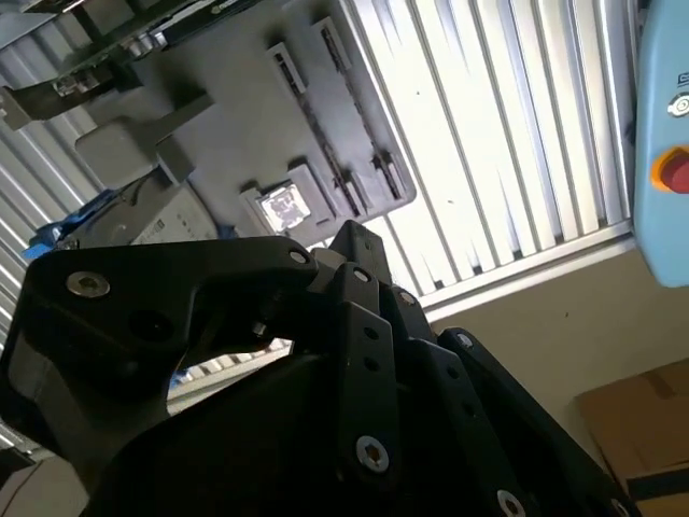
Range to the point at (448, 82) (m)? That's 0.325 metres.
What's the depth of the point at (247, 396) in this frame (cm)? About 7.1 centimetres.
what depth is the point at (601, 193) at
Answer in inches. Depth: 14.6 inches.
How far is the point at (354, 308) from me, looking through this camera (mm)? It's roughly 97 millimetres from the lens.
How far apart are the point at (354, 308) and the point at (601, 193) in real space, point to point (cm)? Somewhere around 36.2 centimetres.
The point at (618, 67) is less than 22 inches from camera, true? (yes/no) Yes
